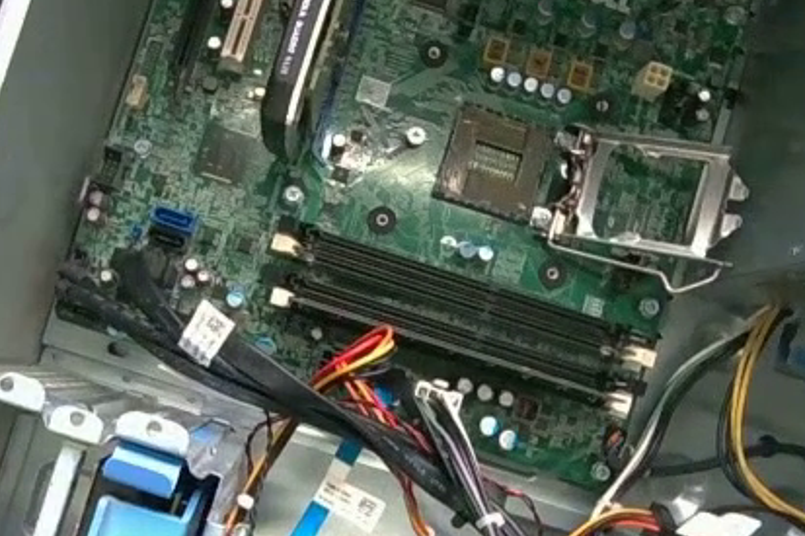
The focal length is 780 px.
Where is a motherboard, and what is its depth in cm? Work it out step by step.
Position in the image: (427, 98)
Edge pixels: (145, 32), (722, 235)
Size in the image = √((722 - 145)² + (235 - 32)²) = 612 px
Real size ≈ 24.9 cm
Depth = focal length × real size / size in the image = 780 × 24.9 / 612 = 31.7 cm
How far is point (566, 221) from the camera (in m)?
0.32
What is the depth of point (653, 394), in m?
0.33
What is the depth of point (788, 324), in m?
0.33
